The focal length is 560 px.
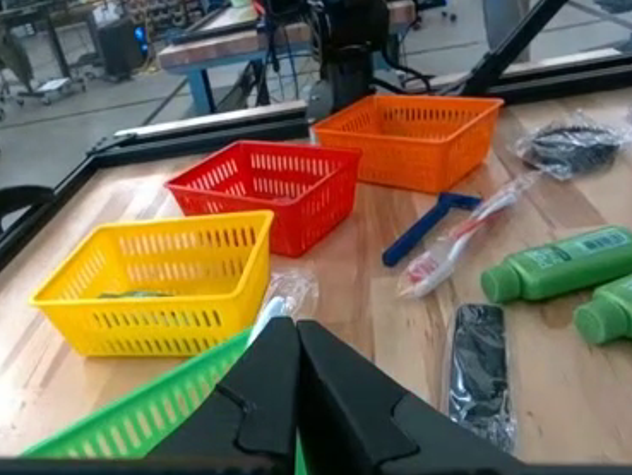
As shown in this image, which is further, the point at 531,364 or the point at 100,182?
the point at 100,182

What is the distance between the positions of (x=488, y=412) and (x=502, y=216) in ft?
0.71

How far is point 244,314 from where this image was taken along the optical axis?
13.56 inches

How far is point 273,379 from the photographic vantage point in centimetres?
7.6

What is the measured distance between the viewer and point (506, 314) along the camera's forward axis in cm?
35.9

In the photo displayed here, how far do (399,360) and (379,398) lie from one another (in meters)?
0.27

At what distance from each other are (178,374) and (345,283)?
7.03 inches

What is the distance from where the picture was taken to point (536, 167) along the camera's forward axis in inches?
21.12

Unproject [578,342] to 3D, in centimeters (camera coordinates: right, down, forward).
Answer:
(14.6, 5.9, 32.9)

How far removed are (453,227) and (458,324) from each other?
0.325ft

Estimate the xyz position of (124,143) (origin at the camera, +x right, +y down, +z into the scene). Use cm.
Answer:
(-27.8, -13.7, 78.1)

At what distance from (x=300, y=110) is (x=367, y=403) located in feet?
2.40

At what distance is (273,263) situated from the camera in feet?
1.50

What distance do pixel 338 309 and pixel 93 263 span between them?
7.67 inches

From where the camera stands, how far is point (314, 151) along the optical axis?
0.52 metres

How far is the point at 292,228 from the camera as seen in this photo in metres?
0.45

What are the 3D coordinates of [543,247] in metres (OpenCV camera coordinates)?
(0.144, 0.007, 0.376)

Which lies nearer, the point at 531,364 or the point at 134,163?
the point at 531,364

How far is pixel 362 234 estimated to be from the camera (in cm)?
47.9

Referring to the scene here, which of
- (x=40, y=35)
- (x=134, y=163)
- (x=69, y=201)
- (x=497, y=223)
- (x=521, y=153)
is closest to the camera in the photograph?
(x=497, y=223)

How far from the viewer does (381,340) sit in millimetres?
355

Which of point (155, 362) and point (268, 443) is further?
point (155, 362)

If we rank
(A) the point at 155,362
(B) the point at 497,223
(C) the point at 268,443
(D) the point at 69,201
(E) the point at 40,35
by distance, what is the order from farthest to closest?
(E) the point at 40,35, (D) the point at 69,201, (B) the point at 497,223, (A) the point at 155,362, (C) the point at 268,443
